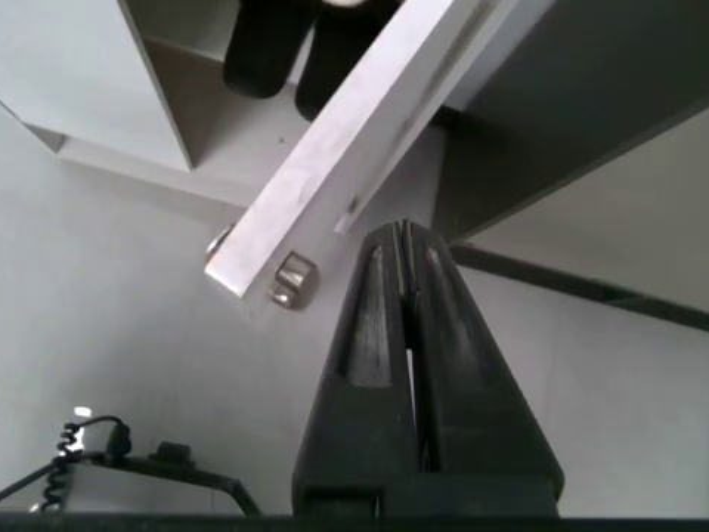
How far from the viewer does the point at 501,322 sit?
0.989m

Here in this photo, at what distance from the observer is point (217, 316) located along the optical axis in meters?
0.807

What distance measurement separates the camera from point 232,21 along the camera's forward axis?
22.75 inches

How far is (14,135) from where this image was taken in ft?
2.646

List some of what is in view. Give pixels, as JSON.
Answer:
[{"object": "small metal handle", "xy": [285, 278]}]

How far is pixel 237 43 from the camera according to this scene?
55.2cm
